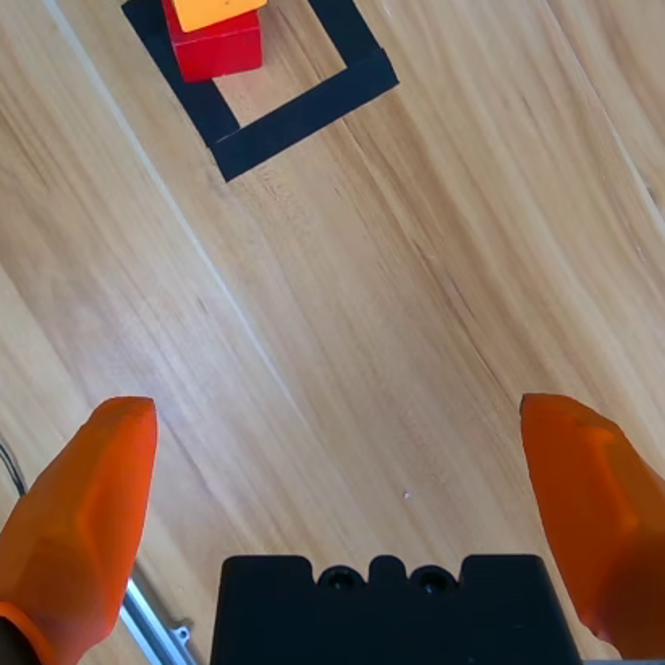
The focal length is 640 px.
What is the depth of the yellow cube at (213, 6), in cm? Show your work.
Real size ≈ 3.6 cm
Edge pixels: (175, 6), (259, 6)
Size in the image = 259 - 175 = 84 px
Depth = focal length * real size / size in the image = 640 * 3.6 / 84 = 27.4 cm
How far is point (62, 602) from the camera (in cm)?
9.4
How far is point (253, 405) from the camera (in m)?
0.329
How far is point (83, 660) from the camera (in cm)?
33.2
